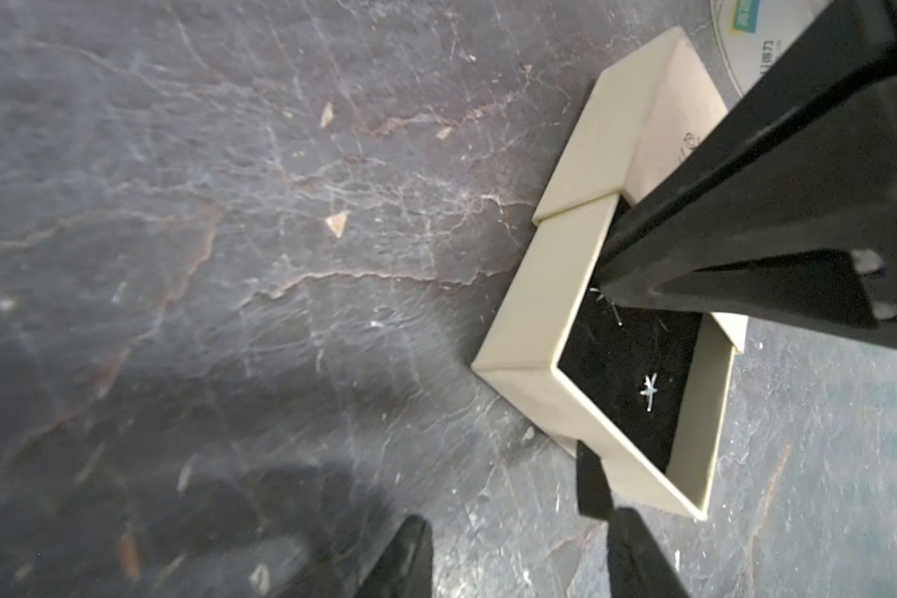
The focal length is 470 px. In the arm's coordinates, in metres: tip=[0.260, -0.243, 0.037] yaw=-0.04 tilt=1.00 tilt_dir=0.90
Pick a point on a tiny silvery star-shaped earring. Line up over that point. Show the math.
Tiny silvery star-shaped earring: at (648, 390)
Spot straight below the gripper: (446, 521)
Error right in the picture ≈ 0.066 m
Error up in the picture ≈ 0.031 m
Picture right, in the arm's axes = (cos(yaw), sin(yaw)) = (cos(-0.04), sin(-0.04)) = (0.999, -0.040)
Picture up, in the arm's axes = (-sin(yaw), cos(yaw)) = (0.040, 0.999)
Move = error right * picture right + error up * picture up = 0.066 * (0.999, -0.040) + 0.031 * (0.040, 0.999) = (0.067, 0.028) m
New position = tip + move = (0.260, -0.243) + (0.067, 0.028) = (0.327, -0.215) m
Length of the move = sqrt(0.067^2 + 0.028^2) = 0.073 m
Already lined up (within 0.02 m)? 0.073 >= 0.02, so no
